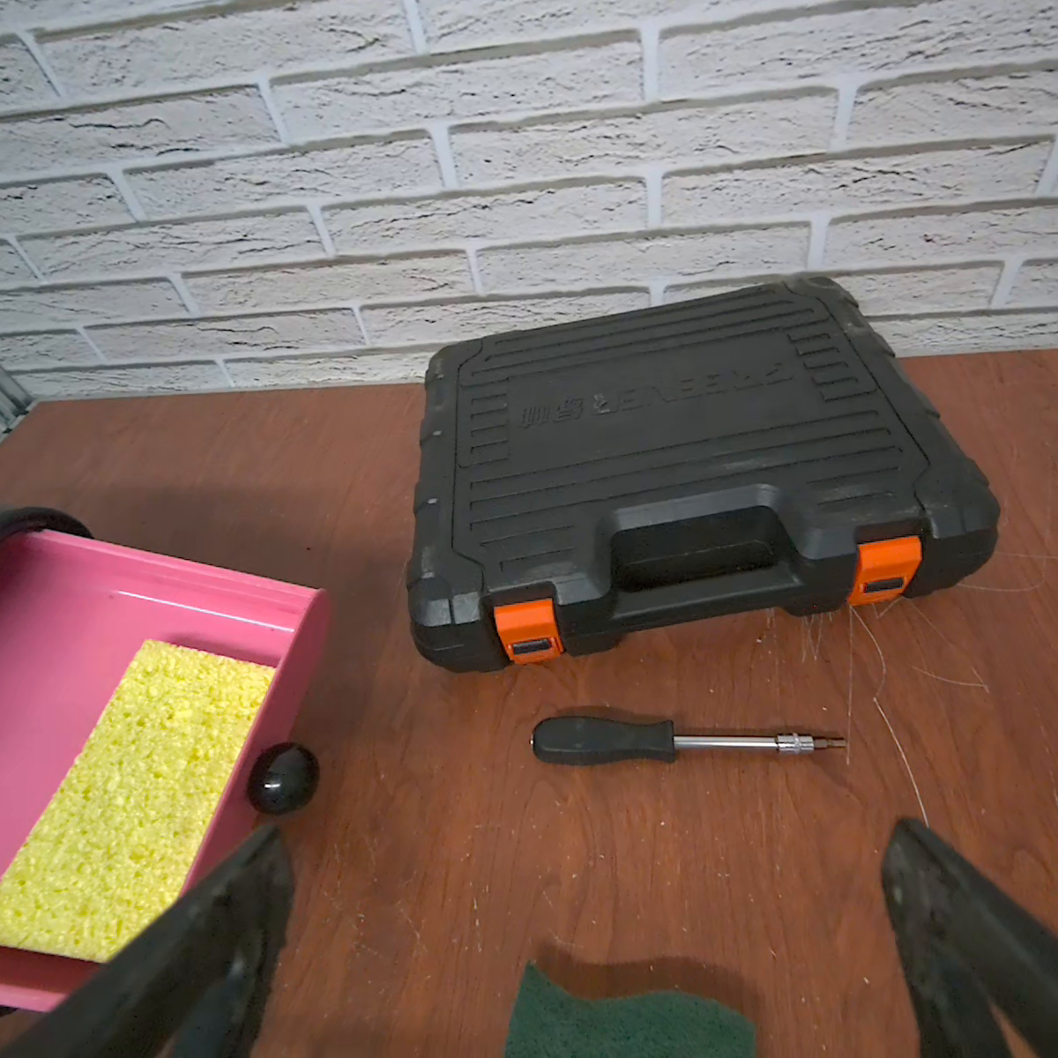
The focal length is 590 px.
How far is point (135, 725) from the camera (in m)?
0.28
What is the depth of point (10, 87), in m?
0.49
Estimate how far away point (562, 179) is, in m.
0.49
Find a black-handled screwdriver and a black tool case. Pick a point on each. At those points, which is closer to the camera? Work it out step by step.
Black-handled screwdriver: pixel (569, 740), depth: about 35.4 cm
Black tool case: pixel (687, 460), depth: about 39.8 cm
Compare the depths: 35.4 < 39.8
Answer: black-handled screwdriver
